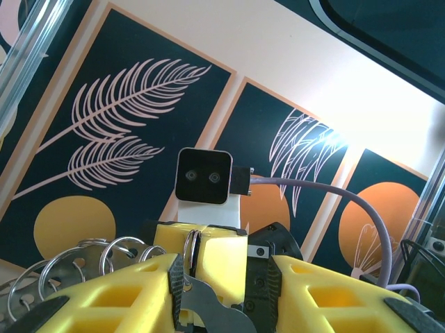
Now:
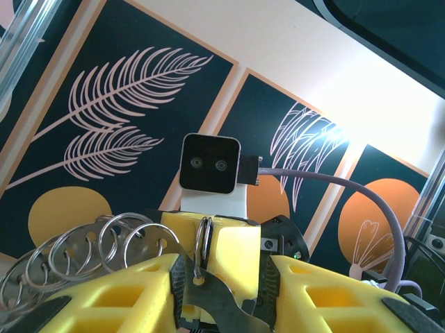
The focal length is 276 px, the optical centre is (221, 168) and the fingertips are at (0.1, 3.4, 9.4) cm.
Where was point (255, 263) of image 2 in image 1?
[241, 272]
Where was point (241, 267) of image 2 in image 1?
[228, 275]
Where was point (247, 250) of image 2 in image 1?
[234, 260]
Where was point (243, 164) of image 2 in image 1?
[235, 176]
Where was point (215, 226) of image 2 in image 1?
[202, 238]
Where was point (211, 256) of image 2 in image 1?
[199, 265]
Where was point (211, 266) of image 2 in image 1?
[198, 274]
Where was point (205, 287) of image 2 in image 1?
[196, 292]
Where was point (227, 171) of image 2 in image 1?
[220, 183]
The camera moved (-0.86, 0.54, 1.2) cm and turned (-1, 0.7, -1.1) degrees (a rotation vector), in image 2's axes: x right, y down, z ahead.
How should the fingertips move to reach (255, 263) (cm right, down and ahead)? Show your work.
In image 1: (241, 272)
Lens distortion: small
With the camera's turn undone = (241, 272) rotated by (1, -0.7, 1.1) degrees = (236, 267)
Disparity in x = 236 - 255 = -19 px
Pixels from centre = 236 - 221 = 15 px
Depth = (focal length * move right - pixels from centre * move ahead) / disparity = (276 * (-0.86) - 15 * 1.2) / (-19) = (-237.36 - 18) / (-19) = -255.36 / (-19) = 13.4 cm
Right of the camera = (x - centre x) * depth / focal length = (255 - 221) * 13.4 / 276 = 1.7 cm
Down from the camera = (y - centre y) * depth / focal length = (263 - 168) * 13.4 / 276 = 4.6 cm
Offset = (right, down, depth) - fingertips = (1.7, 4.6, 13.4) - (0.1, 3.4, 9.4) = (1.6, 1.2, 4.0) cm
Between the fingers? no
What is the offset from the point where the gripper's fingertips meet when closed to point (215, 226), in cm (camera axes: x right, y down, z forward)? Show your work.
In image 1: (202, 238)
Lens distortion: small
With the camera's turn undone = (202, 238) rotated by (1, -0.7, 1.1) degrees = (197, 233)
Disparity in x = 197 - 215 = -18 px
Pixels from centre = 197 - 221 = -24 px
Depth = (focal length * move right - pixels from centre * move ahead) / disparity = (276 * (-0.86) - (-24) * 1.2) / (-18) = (-237.36 - (-28.8)) / (-18) = -208.56 / (-18) = 11.6 cm
Right of the camera = (x - centre x) * depth / focal length = (215 - 221) * 11.6 / 276 = -0.3 cm
Down from the camera = (y - centre y) * depth / focal length = (226 - 168) * 11.6 / 276 = 2.4 cm
Offset = (right, down, depth) - fingertips = (-0.3, 2.4, 11.6) - (0.1, 3.4, 9.4) = (-0.4, -1.0, 2.2) cm
Between the fingers? no
